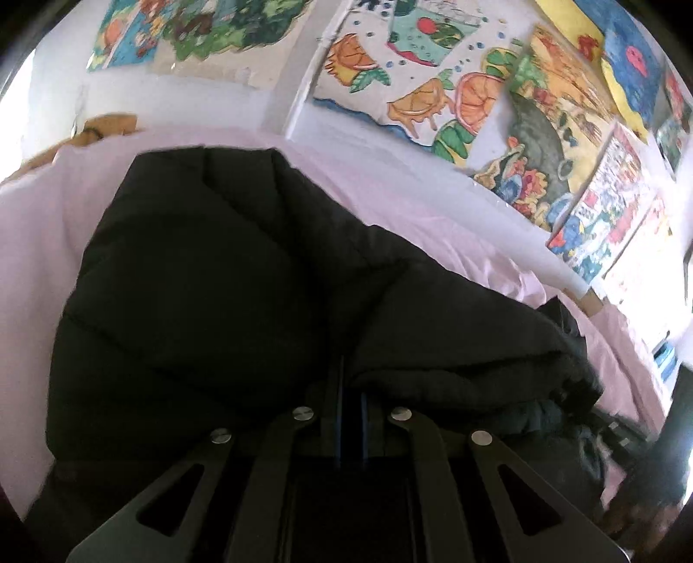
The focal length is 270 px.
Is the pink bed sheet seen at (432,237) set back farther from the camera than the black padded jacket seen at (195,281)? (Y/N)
Y
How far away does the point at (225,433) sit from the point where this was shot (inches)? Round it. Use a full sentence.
The camera sees the point at (225,433) at a depth of 3 inches.
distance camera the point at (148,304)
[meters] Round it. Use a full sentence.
From the lens, the point at (148,304) is about 0.09 meters away.
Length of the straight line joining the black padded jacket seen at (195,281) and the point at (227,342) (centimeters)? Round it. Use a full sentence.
The black padded jacket seen at (195,281) and the point at (227,342) sit about 3 centimeters from each other.
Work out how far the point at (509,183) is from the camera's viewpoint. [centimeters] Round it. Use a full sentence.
The depth of the point at (509,183) is 38 centimeters.
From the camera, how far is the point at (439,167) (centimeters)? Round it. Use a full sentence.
The point at (439,167) is at a depth of 37 centimeters.
